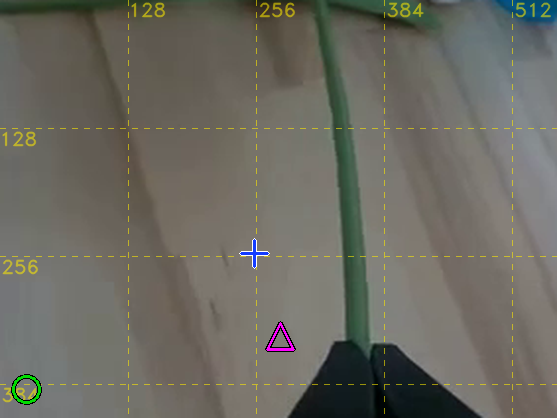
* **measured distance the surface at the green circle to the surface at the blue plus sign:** 10 cm
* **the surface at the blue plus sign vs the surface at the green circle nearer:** the surface at the green circle
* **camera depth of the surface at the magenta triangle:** 24 cm
